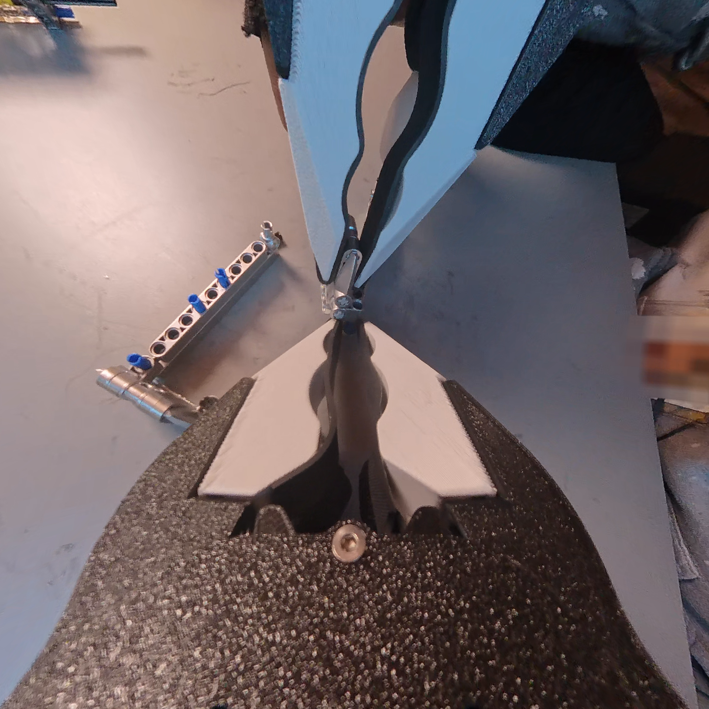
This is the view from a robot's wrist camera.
Say how much deeper point (701, 11) sits than the grey cross connector at (345, 303).
=> 2.5in
Let me know the depth of the blue pin at (197, 304).
=> 5.0in
Checking: how far is the table at (244, 325) from my camera right now?
=> 5.9in
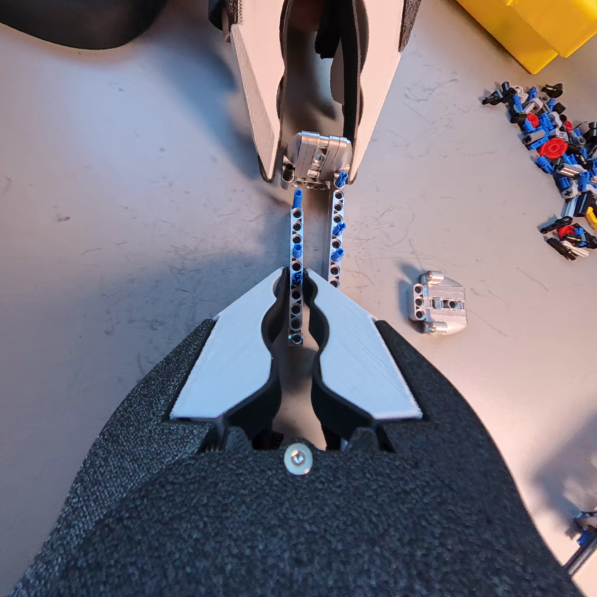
Say how much deeper the yellow bin at (529, 29) sits than the blue pins at (337, 227).
=> 2.3in
Let me know the depth of the table at (129, 161).
=> 5.9in
Checking: how far is the spare panel block at (437, 303) from my camera right now?
=> 6.4in
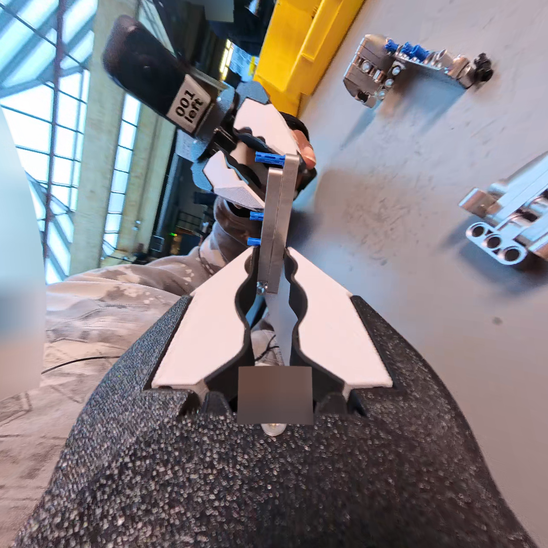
Let me know the depth of the pins at (256, 215).
=> 5.4in
Checking: how far is the beam at (280, 207) from my camera right now?
=> 5.1in
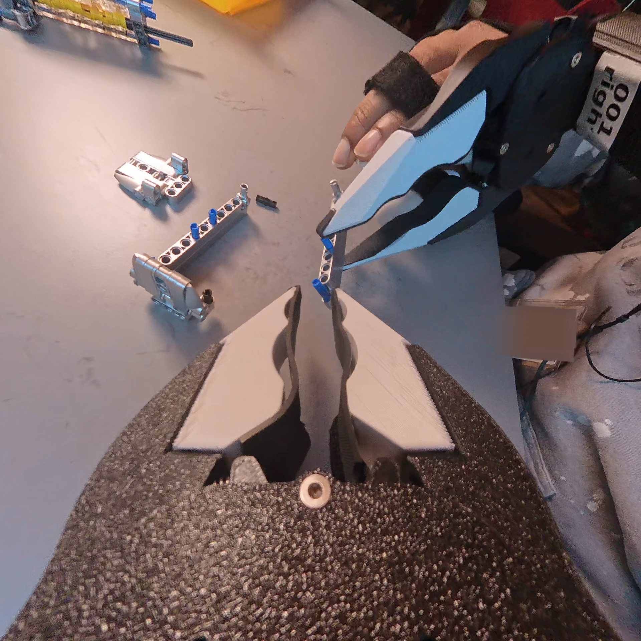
Let me know the depth of the small black pin at (266, 200).
=> 8.1in
Checking: how far is the silver end block at (189, 258) from my camera right now?
=> 6.5in
